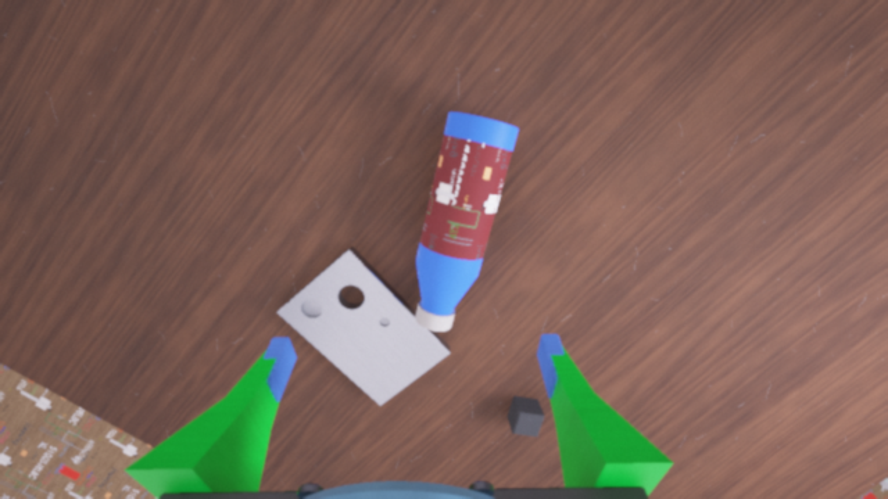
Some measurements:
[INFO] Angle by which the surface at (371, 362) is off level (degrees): 0
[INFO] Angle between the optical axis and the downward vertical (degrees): 17
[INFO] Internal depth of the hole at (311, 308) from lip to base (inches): 0.2
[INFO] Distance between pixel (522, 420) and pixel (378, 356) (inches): 5.6
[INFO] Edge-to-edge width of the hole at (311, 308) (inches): 0.7
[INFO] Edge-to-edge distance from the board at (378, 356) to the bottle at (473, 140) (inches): 0.3
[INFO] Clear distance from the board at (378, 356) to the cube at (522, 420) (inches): 3.2
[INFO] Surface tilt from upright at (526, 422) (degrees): 88
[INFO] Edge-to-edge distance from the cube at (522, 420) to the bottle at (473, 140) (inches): 4.3
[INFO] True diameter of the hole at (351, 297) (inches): 0.9
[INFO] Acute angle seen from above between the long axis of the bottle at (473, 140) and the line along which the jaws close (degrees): 76
